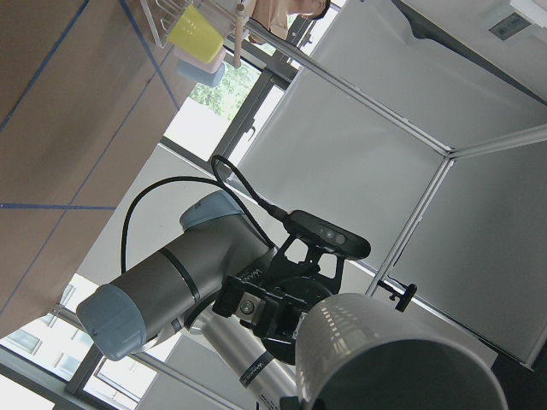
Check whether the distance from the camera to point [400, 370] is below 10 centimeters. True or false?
False.
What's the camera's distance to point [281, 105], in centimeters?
270.7 centimeters.
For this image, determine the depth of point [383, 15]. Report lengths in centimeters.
286.2 centimeters.
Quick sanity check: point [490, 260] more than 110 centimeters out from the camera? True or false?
True.
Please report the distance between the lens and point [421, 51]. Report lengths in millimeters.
2891 millimeters.
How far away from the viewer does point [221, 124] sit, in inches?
112.4 inches.
